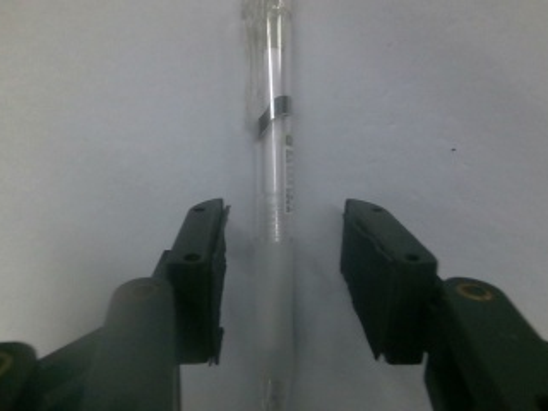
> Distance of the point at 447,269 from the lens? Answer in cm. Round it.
11 cm.
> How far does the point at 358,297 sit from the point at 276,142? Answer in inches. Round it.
2 in.
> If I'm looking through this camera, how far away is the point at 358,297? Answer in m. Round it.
0.09 m.
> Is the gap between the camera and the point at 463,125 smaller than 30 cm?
Yep.
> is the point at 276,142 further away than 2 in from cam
Yep.
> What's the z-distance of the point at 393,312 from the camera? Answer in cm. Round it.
7 cm.
